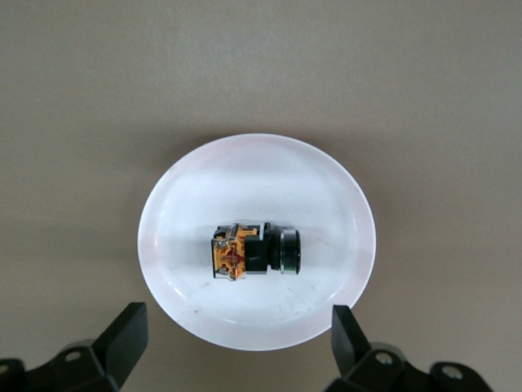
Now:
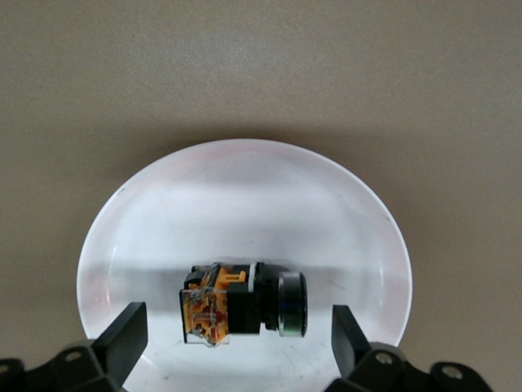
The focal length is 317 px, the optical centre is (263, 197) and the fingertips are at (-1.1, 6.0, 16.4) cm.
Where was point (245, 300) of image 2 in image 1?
[257, 247]
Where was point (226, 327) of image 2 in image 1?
[243, 266]
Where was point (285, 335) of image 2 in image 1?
[285, 273]
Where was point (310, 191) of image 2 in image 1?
[304, 172]
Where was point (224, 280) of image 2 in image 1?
[242, 234]
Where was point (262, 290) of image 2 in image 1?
[269, 240]
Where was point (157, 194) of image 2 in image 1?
[194, 173]
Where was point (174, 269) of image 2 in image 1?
[205, 228]
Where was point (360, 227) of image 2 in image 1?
[339, 198]
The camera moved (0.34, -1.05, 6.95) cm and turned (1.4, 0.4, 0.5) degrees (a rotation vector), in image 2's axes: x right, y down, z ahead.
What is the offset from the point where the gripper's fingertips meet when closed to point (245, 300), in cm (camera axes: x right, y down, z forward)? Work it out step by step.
Same point in image 1: (257, 247)
Lens distortion: small
With the camera's turn undone = (257, 247) rotated by (-1.4, -0.4, -0.5) degrees = (255, 255)
Disparity in y = 255 - 300 = -45 px
Pixels from centre = 255 - 197 = 58 px
Depth = (focal length × move down - pixels from centre × move ahead) / disparity = (317 × (-1.05) - 58 × 6.95) / (-45) = (-332.85 - 403.1) / (-45) = -735.95 / (-45) = 16.4 cm
Right of the camera = (x - centre x) × depth / focal length = (245 - 263) × 16.4 / 317 = -0.9 cm
Down from the camera = (y - centre y) × depth / focal length = (300 - 197) × 16.4 / 317 = 5.3 cm
Offset = (right, down, depth) - fingertips = (-0.9, 5.3, 16.4) - (-1.1, 6.0, 16.4) = (0.2, -0.7, 0.0) cm
Between the fingers? yes
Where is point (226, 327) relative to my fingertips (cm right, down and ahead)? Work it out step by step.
Same point in image 1: (243, 266)
Lens distortion: small
With the camera's turn undone = (243, 266) rotated by (-1.4, -0.4, -0.5) degrees = (241, 274)
Disparity in y = 274 - 327 = -53 px
Pixels from centre = 274 - 197 = 77 px
Depth = (focal length × move down - pixels from centre × move ahead) / disparity = (317 × (-1.05) - 77 × 6.95) / (-53) = (-332.85 - 535.15) / (-53) = -868 / (-53) = 16.4 cm
Right of the camera = (x - centre x) × depth / focal length = (226 - 263) × 16.4 / 317 = -1.9 cm
Down from the camera = (y - centre y) × depth / focal length = (327 - 197) × 16.4 / 317 = 6.7 cm
Offset = (right, down, depth) - fingertips = (-1.9, 6.7, 16.4) - (-1.1, 6.0, 16.4) = (-0.8, 0.7, 0.0) cm
Between the fingers? yes
